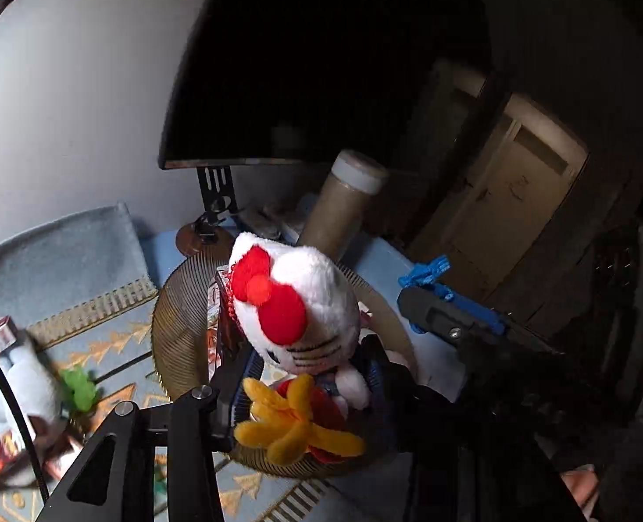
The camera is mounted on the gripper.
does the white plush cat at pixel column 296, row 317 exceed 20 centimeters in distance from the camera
no
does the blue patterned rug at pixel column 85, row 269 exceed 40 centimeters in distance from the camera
no
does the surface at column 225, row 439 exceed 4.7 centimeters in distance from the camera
yes
